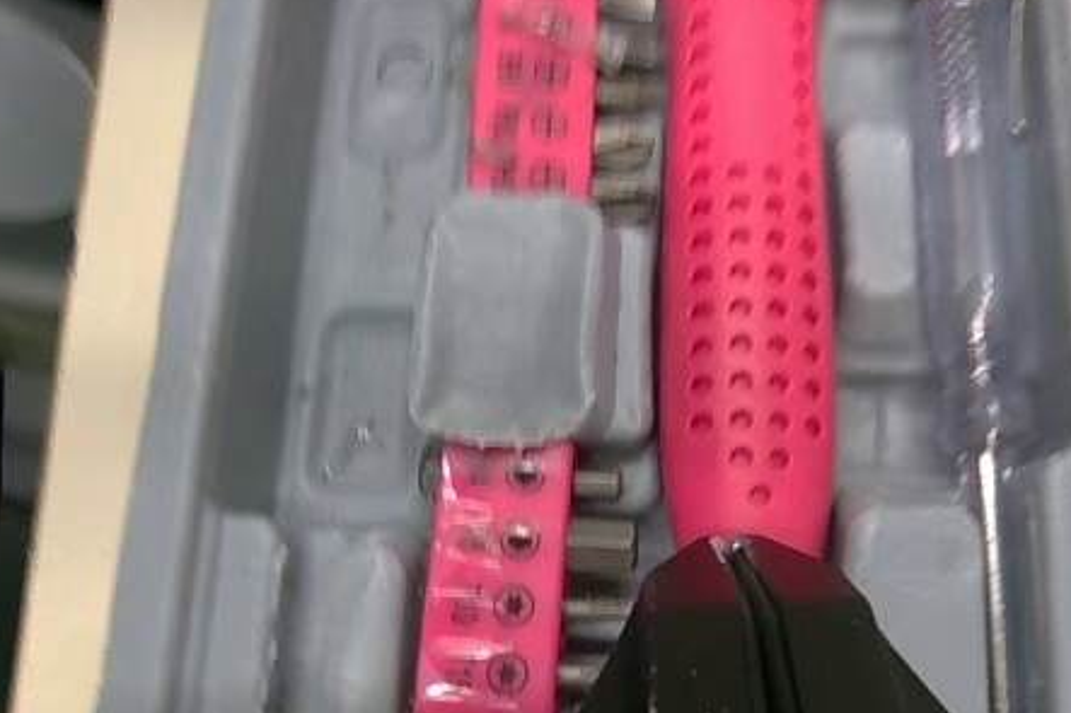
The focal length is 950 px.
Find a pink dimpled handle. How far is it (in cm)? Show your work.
Position in the image: (750, 267)
Opposite edges: (663, 232), (828, 232)
Span in pixels = 828 - 663 = 165 px
Physical span ~ 2.0 cm
Distance from the camera = focal length * physical span / span in pixels = 950 * 2.0 / 165 = 11.5 cm
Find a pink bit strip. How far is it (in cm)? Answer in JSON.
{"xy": [499, 605], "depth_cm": 10.6}
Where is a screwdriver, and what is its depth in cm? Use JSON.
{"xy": [965, 247], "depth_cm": 11.9}
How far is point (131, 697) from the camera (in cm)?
10.2
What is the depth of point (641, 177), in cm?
12.2
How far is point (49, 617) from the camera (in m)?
0.126
